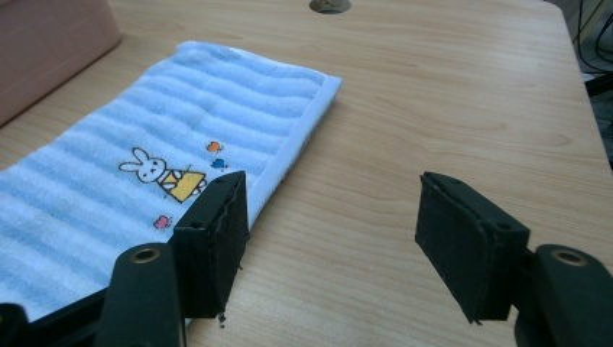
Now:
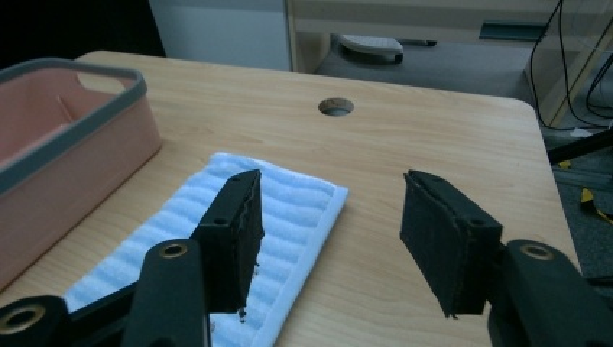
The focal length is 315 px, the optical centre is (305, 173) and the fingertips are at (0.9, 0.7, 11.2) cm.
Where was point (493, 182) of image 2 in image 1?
[511, 82]
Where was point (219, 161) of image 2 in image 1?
[186, 49]
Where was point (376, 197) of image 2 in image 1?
[374, 94]
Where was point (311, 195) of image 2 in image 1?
[296, 85]
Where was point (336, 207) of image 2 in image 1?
[325, 96]
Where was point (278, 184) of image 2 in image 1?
[257, 75]
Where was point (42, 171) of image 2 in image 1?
out of view
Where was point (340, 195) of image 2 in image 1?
[331, 85]
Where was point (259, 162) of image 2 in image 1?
[235, 50]
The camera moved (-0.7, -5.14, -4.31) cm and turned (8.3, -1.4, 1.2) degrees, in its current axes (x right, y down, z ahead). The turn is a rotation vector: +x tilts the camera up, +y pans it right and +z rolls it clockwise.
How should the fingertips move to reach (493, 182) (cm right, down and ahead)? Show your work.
In image 1: (511, 82)
Lens distortion: small
With the camera's turn undone = (511, 82) rotated by (-8.3, 1.4, -1.2) degrees = (514, 124)
Parallax in y = 124 - 182 = -58 px
Pixels from centre = 124 - 173 = -49 px
Depth = (focal length × move down - pixels from centre × move ahead) / parallax = (315 × (-5.14) - (-49) × (-4.31)) / (-58) = (-1619.1 - 211.19) / (-58) = -1830.29 / (-58) = 31.6 cm
Right of the camera ≈ 19.0 cm
Down from the camera ≈ 1.0 cm
Offset = (right, down, depth) - fingertips = (19.0, 1.0, 31.6) - (0.9, 0.7, 11.2) = (18.1, 0.3, 20.4) cm
Between the fingers? no
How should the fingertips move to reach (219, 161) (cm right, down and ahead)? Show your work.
In image 1: (186, 49)
Lens distortion: small
With the camera's turn undone = (186, 49) rotated by (-8.3, 1.4, -1.2) degrees = (198, 102)
Parallax in y = 102 - 161 = -59 px
Pixels from centre = 102 - 173 = -71 px
Depth = (focal length × move down - pixels from centre × move ahead) / parallax = (315 × (-5.14) - (-71) × (-4.31)) / (-59) = (-1619.1 - 306.01) / (-59) = -1925.11 / (-59) = 32.6 cm
Right of the camera = (x - centre x) × depth / focal length = (219 - 305) × 32.6 / 315 = -8.9 cm
Down from the camera = (y - centre y) × depth / focal length = (161 - 173) × 32.6 / 315 = -1.2 cm
Offset = (right, down, depth) - fingertips = (-8.9, -1.2, 32.6) - (0.9, 0.7, 11.2) = (-9.8, -1.9, 21.4) cm
Between the fingers? no
